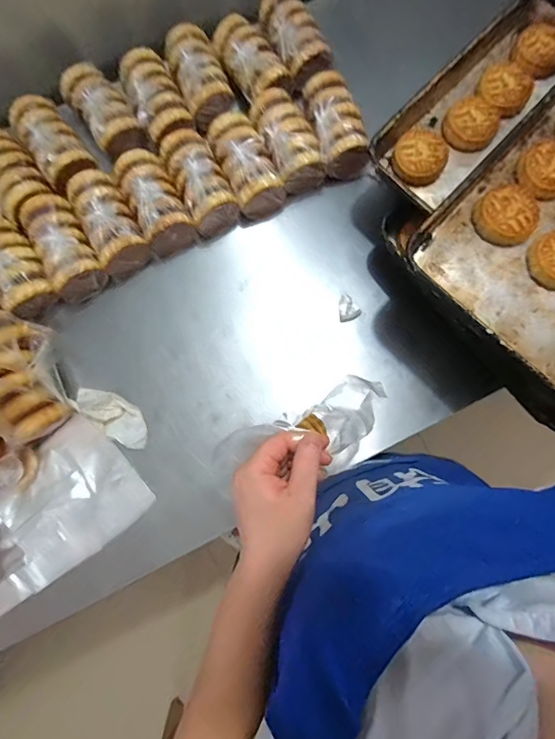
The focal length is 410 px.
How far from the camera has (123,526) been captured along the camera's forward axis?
593 mm

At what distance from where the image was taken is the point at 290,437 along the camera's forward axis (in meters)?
0.355

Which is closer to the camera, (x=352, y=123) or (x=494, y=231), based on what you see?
(x=494, y=231)

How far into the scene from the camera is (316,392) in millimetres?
642

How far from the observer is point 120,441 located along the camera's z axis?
2.033 ft

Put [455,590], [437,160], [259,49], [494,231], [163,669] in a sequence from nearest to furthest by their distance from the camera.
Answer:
1. [455,590]
2. [494,231]
3. [437,160]
4. [259,49]
5. [163,669]

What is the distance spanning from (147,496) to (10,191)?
513 millimetres

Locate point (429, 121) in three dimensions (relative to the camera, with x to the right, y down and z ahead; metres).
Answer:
(0.235, -0.383, 0.633)

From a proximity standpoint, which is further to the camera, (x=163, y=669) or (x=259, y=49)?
(x=163, y=669)

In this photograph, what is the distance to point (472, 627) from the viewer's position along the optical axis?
7.47 inches

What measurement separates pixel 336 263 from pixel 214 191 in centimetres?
22.1

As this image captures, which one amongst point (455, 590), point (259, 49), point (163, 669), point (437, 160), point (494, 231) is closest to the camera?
point (455, 590)

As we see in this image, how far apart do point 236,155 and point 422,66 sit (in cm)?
59.4

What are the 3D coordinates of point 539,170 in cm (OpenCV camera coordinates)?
(34.4, -26.1, 53.8)

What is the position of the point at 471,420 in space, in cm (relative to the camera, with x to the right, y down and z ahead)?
(34.4, 9.1, 72.6)

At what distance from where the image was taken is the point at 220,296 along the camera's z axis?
67.1cm

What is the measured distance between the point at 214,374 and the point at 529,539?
1.610ft

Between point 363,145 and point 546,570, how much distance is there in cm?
62.8

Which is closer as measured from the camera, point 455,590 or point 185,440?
point 455,590

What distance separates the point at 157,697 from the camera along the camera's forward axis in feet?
5.004

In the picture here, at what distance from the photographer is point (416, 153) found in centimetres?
58.1

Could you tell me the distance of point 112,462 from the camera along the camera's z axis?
61.2 centimetres

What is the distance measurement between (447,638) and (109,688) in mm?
1785
